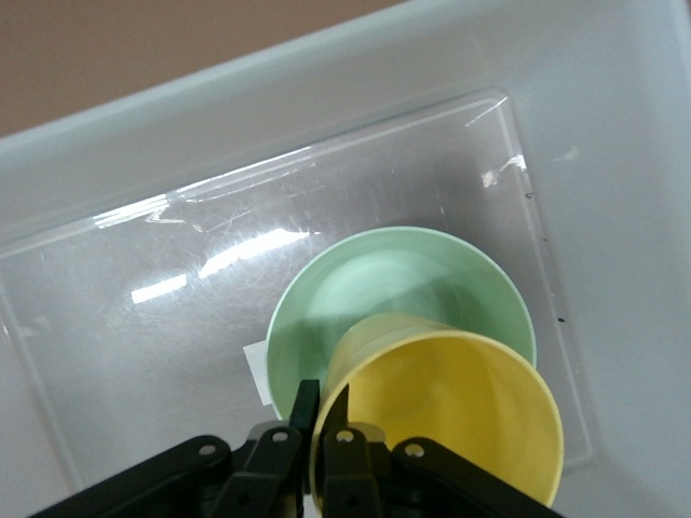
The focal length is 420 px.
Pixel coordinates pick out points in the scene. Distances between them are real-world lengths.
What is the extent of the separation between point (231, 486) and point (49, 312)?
197 millimetres

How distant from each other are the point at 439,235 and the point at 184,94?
0.395ft

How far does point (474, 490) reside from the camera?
9.4 cm

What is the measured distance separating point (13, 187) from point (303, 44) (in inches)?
4.88

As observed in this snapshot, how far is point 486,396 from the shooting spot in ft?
0.594

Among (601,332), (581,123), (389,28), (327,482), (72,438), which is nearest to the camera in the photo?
(327,482)

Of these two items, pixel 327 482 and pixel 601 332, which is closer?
pixel 327 482

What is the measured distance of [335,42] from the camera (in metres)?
0.122

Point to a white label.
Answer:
(257, 372)

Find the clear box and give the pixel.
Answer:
[325,183]

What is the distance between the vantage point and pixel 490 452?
6.78 inches

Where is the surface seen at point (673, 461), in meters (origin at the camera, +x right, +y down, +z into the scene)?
(0.146, 0.089, 0.187)

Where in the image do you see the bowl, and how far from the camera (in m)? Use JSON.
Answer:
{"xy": [378, 285], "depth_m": 0.218}

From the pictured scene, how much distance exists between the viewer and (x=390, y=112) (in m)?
0.213

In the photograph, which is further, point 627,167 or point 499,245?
point 499,245

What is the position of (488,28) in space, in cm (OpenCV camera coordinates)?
(4.9, -8.2, 14.4)

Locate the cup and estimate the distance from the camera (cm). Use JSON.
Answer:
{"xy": [454, 422], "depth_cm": 19.3}

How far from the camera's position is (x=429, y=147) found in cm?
22.0

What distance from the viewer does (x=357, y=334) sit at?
7.43 inches

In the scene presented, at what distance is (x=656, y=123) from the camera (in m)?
0.137

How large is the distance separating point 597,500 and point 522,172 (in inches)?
7.26
